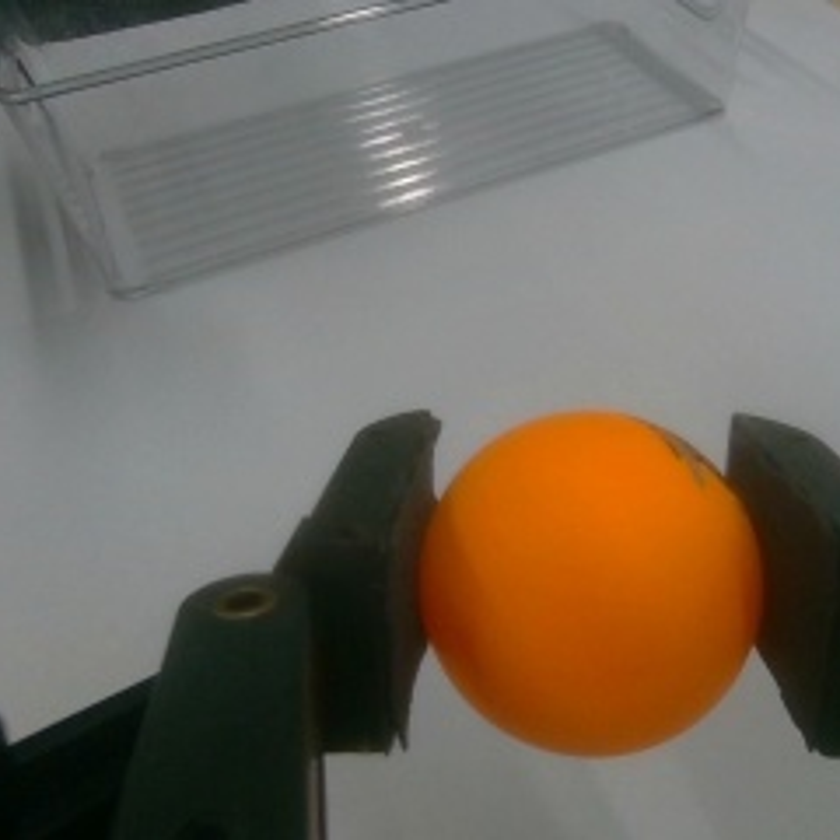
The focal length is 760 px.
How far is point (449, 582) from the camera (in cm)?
8.1
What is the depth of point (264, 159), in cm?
30.5
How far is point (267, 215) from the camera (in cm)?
28.3
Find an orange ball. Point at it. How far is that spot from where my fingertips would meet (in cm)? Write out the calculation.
Where the fingertips would meet: pixel (569, 464), depth ≈ 11.2 cm
Orange ball: pixel (589, 568), depth ≈ 7.5 cm
Forward = object depth − fingertip depth = 7.5 − 11.2 = -3.7 cm
Right of the fingertips ≈ -0.1 cm
Down from the fingertips ≈ 0.8 cm
Distance = √(forward² + right² + down²) = √((-3.7)² + (-0.1)² + 0.8²) = 3.8 cm
